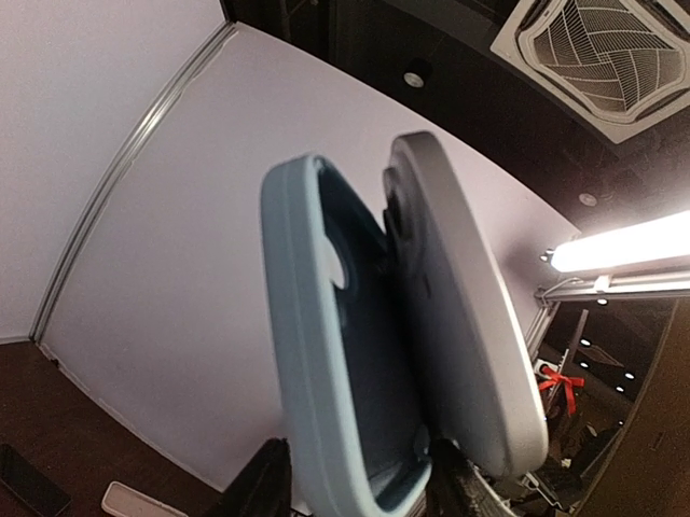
Operator: Can you tell how far the strip light seen at (625, 243) is from the camera? Tell me briefly.
Robot: The strip light seen at (625, 243) sits about 44.8cm away.
Operator: For this image, is the camera closer to the pale blue phone case seen at (322, 355) or not, when compared with the ceiling vent seen at (603, 54)? Return a boolean.
Robot: true
Operator: Depth check: which is nearer the camera, the point at (120, 441) or the point at (190, 116)? Tell me briefly.
Robot: The point at (120, 441) is the nearer one.
Operator: Please give distance of the pale blue phone case seen at (322, 355) from the strip light seen at (625, 243). Tell me briefly.
Robot: Approximately 57.6cm.
Operator: Can you tell how far the point at (97, 340) is from the camera? Tell me briefly.
Robot: It's roughly 69.4cm from the lens.
Operator: what is distance of the point at (602, 341) to the camera
Tell me briefly.
Robot: Somewhere near 386.0cm.
